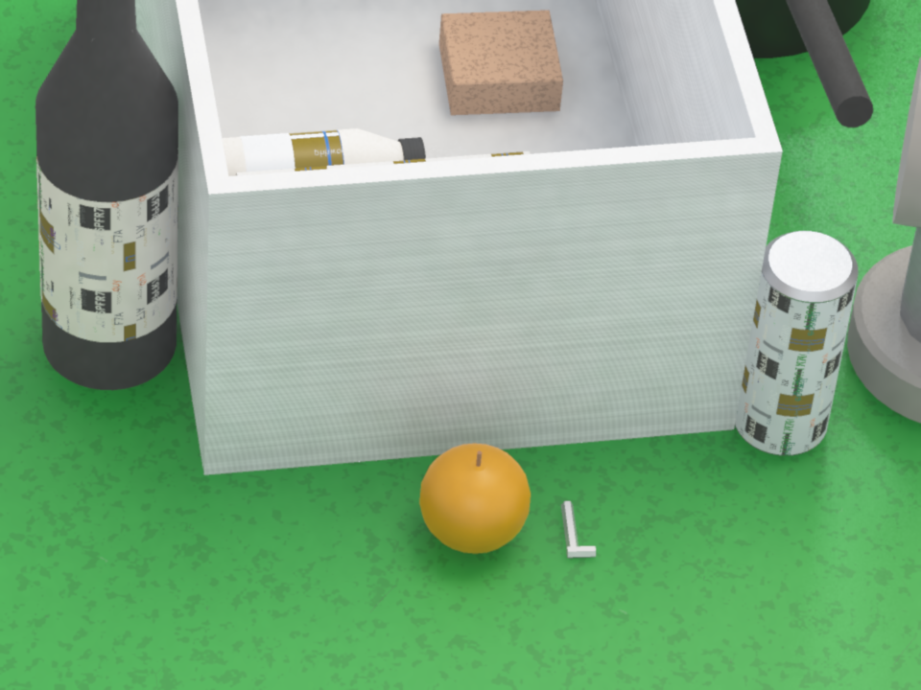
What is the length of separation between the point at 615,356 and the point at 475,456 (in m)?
0.10

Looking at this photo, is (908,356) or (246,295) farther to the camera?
(908,356)

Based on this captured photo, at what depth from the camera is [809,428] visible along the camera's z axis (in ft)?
6.86

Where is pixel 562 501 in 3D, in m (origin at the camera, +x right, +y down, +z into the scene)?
(0.056, 0.087, 2.075)

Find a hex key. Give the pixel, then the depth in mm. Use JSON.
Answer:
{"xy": [573, 536], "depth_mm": 2051}

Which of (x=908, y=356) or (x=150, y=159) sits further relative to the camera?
(x=908, y=356)

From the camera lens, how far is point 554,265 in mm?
1993

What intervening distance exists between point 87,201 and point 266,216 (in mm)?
122

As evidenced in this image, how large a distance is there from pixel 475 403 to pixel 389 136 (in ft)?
0.83

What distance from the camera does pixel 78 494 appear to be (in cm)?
205.7

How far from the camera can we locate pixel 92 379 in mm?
2104

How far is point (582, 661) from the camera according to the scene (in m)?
2.00

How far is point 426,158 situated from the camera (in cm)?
224.6

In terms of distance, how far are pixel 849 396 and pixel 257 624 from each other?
37.7 cm

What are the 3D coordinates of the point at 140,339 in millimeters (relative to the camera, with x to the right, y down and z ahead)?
(-178, -3, 2087)

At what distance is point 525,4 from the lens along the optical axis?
7.692 feet

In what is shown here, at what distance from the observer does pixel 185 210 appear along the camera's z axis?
2053 millimetres
